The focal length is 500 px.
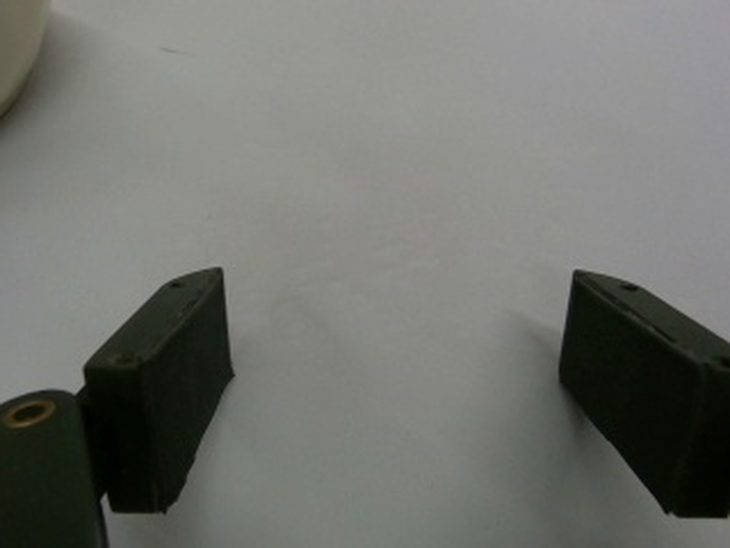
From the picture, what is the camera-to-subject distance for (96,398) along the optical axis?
0.062 metres

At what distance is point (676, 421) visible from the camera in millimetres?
67

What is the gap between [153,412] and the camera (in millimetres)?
64

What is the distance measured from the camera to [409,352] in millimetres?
110

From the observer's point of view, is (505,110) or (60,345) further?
(505,110)

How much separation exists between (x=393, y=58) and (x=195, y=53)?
0.202 ft

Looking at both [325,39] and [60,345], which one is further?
[325,39]

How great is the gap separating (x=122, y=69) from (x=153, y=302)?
0.103 meters

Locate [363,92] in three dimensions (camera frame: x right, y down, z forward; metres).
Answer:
(0.000, -0.054, 0.146)

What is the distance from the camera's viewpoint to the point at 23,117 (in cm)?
13.7

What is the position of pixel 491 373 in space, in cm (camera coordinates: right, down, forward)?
(2.7, 2.2, 10.9)

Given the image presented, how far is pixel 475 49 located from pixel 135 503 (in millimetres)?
153

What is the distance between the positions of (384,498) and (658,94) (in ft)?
0.465

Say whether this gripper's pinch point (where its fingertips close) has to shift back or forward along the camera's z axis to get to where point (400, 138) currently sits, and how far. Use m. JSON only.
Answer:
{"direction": "forward", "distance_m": 0.026}

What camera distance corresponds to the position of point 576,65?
0.157 metres

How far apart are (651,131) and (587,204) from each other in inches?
1.44

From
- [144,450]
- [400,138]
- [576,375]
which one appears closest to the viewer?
[144,450]

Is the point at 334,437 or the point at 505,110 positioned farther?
the point at 505,110

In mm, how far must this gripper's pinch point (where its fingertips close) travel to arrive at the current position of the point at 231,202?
49

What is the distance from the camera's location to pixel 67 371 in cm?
10.4

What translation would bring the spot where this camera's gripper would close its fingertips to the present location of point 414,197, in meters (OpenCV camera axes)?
(0.007, -0.026, 0.017)

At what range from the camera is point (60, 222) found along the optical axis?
12.1cm

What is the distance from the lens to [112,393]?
62 millimetres

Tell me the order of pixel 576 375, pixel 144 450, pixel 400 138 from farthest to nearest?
pixel 400 138 > pixel 576 375 > pixel 144 450

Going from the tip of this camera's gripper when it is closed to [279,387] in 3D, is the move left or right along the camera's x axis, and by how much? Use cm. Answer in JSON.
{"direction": "left", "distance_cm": 2.4}

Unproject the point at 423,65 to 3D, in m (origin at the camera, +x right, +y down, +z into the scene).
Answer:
(0.018, -0.065, 0.153)
